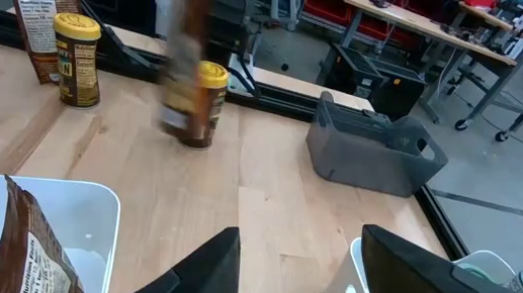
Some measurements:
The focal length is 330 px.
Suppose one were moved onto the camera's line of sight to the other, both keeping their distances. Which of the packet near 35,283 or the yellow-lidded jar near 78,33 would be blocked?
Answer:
the yellow-lidded jar
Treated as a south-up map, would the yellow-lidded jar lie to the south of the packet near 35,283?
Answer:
yes
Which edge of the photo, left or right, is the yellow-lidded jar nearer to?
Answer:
left
